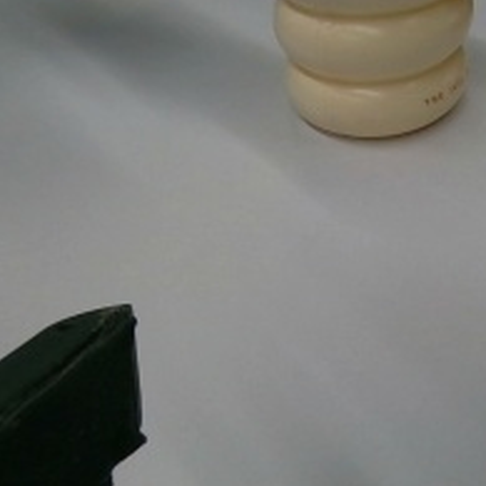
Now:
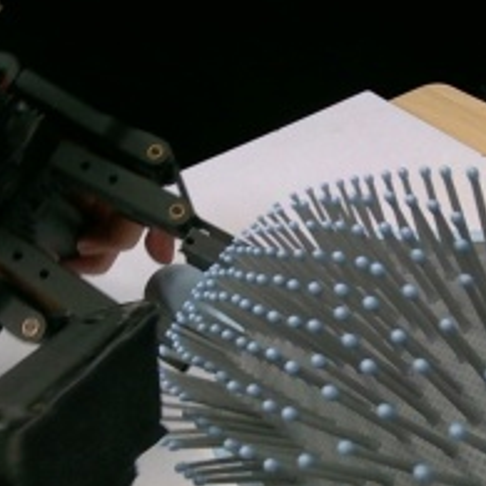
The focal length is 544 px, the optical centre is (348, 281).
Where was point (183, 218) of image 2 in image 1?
moved
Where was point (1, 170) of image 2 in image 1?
out of view
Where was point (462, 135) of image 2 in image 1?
out of view
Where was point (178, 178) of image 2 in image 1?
out of view
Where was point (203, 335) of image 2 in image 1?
moved
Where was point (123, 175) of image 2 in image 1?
out of view
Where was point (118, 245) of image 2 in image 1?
out of view
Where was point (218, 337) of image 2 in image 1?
moved
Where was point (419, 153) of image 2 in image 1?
out of view
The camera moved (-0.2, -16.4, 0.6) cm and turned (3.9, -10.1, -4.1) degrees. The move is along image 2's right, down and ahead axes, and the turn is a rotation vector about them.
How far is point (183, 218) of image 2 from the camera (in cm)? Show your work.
In image 1: it moved, so can't triangulate
Depth by eye ≈ 18.2 cm
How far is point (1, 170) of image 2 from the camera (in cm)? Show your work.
In image 1: out of view, so can't triangulate
Depth by eye ≈ 17.1 cm
